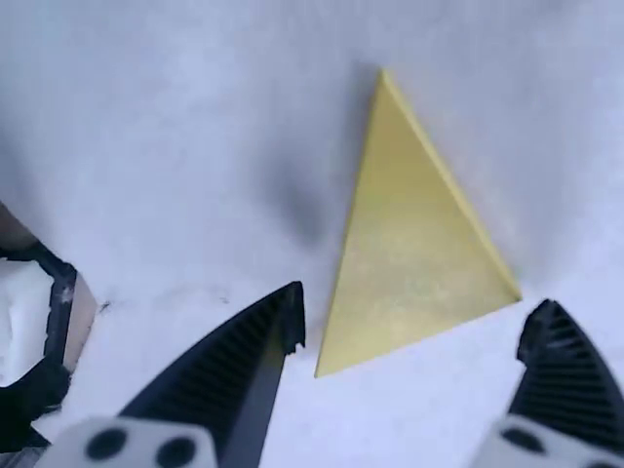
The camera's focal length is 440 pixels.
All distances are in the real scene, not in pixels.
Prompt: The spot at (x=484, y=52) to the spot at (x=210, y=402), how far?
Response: 3.9 in

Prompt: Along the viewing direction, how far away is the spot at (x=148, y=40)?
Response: 4.7 in

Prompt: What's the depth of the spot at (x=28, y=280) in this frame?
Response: 6.1 in

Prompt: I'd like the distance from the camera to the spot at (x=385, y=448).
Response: 7.1 in

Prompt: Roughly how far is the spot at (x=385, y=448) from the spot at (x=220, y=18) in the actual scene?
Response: 6.5 in

